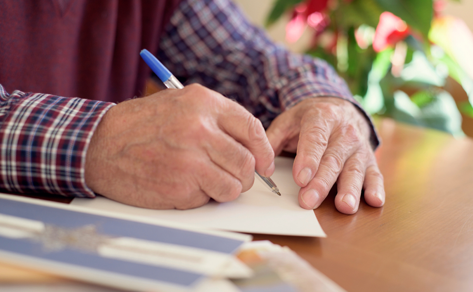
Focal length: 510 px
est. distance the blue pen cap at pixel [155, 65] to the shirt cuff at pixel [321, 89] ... 14.6 cm
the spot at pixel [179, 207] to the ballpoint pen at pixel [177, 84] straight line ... 8.1 cm
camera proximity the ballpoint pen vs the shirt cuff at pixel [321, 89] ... the ballpoint pen
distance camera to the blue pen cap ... 30.8 cm
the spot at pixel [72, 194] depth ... 27.1 cm
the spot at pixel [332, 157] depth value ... 31.8 cm
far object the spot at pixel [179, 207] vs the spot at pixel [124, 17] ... the spot at pixel [124, 17]
